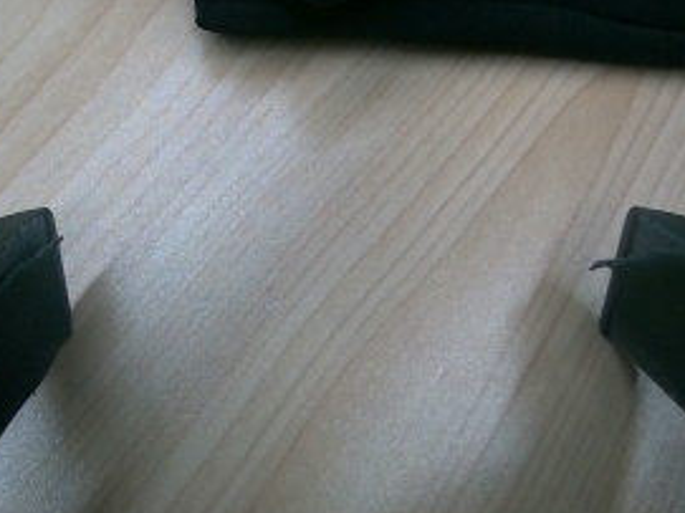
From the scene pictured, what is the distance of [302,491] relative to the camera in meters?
0.086

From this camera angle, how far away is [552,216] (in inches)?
4.25

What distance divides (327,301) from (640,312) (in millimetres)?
48

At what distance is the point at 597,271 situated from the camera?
105 mm

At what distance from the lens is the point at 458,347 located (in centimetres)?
9.7

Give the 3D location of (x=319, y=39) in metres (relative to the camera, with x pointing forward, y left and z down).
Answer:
(0.118, 0.005, -0.047)

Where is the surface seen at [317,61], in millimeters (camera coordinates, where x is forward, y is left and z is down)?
(116, 6, -42)

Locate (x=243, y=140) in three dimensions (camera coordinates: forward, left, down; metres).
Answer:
(0.108, 0.020, -0.023)

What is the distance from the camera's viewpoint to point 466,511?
0.088 metres

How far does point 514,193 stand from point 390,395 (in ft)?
0.152

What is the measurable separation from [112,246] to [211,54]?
47 millimetres

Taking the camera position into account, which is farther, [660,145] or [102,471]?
[660,145]

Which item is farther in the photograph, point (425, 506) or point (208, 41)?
point (208, 41)

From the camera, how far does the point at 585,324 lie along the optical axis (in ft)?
0.330

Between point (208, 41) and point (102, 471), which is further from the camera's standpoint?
point (208, 41)

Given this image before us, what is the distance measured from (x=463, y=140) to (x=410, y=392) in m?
0.051

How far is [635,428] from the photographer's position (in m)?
0.095

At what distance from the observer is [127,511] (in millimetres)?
83

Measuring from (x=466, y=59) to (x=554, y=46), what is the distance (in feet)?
0.058

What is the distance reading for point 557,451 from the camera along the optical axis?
9.3 cm

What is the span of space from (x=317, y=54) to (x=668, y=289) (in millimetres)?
79
